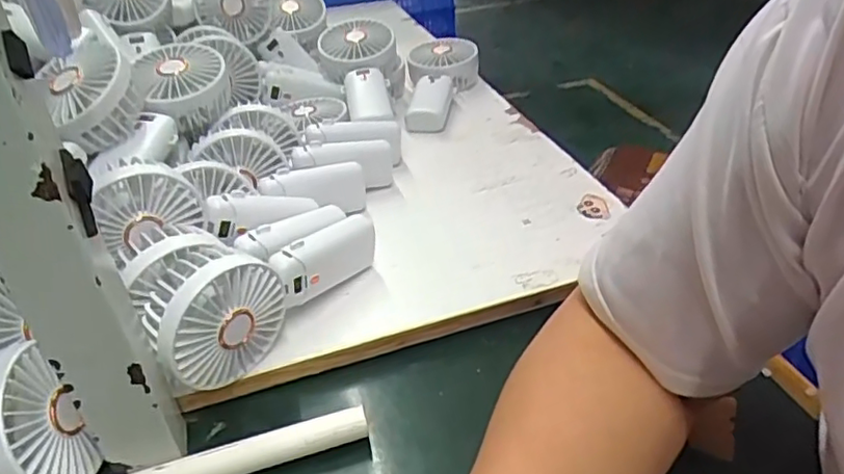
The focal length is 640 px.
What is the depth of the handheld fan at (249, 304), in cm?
44.4
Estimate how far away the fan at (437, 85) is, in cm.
76.1
